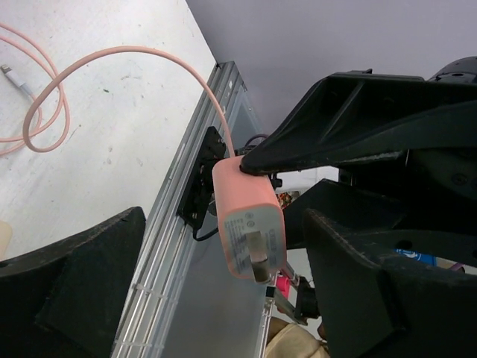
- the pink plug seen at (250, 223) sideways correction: Right by 13 mm
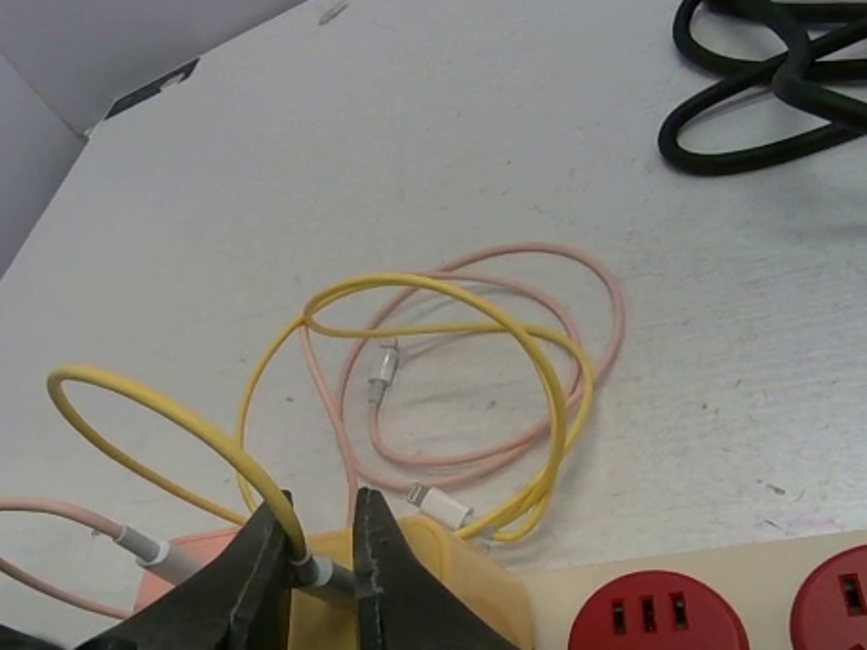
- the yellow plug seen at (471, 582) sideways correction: Right by 30 mm
